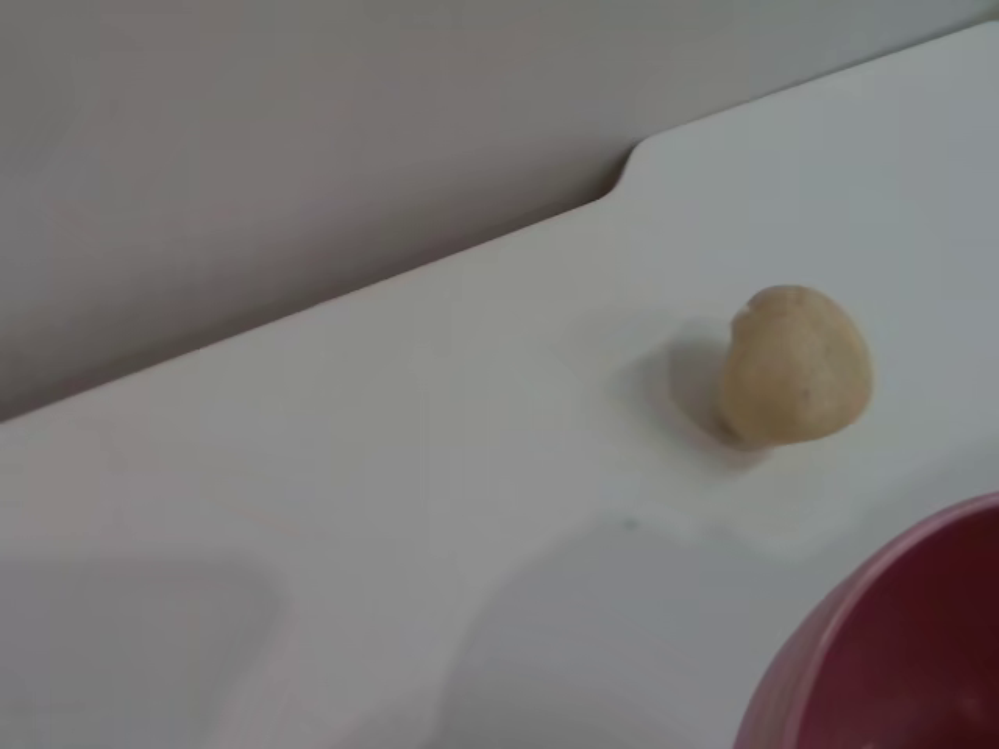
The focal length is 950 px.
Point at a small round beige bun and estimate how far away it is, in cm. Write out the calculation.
Position in the image: (796, 375)
Opposite edges: (796, 286), (796, 442)
Size in the image = 442 - 286 = 156 px
Physical size ≈ 5.9 cm
Depth = focal length × physical size / size in the image = 950 × 5.9 / 156 = 35.9 cm
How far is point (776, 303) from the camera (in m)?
0.36
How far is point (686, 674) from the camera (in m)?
0.32
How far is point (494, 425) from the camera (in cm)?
35.4
